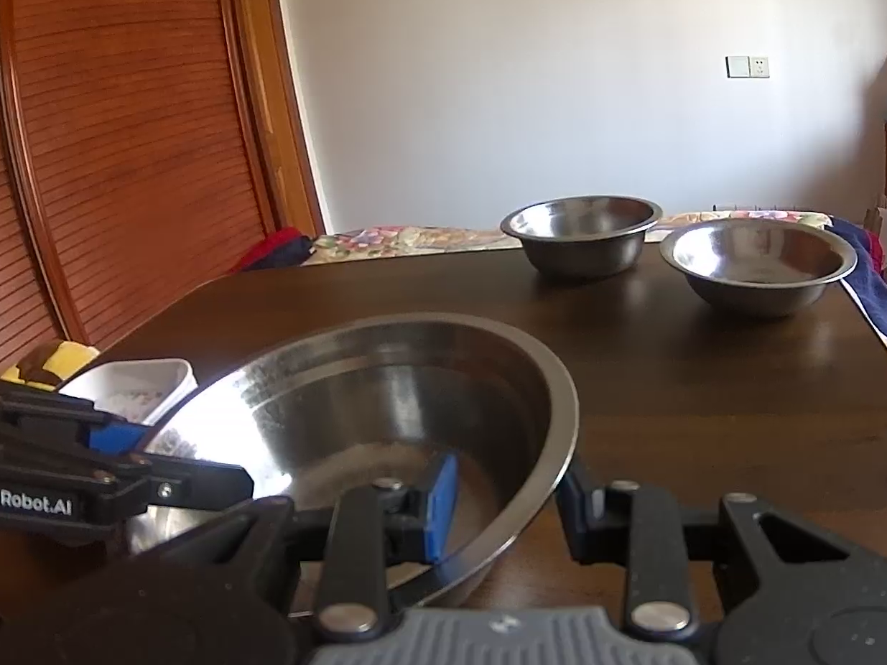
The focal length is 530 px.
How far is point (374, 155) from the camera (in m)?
2.222
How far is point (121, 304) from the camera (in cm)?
88.8
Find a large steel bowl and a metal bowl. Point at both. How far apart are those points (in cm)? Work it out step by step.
Large steel bowl: pixel (350, 406), depth ≈ 19.5 cm
Metal bowl: pixel (577, 247), depth ≈ 36.7 cm
Difference across the image ≈ 14.1 cm
Depth difference = 36.7 − 19.5 = 17.2 cm
Distance = √(difference across the image² + depth difference²) = √(14.1² + 17.2²) = 22.2 cm
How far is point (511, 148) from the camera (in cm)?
206.4
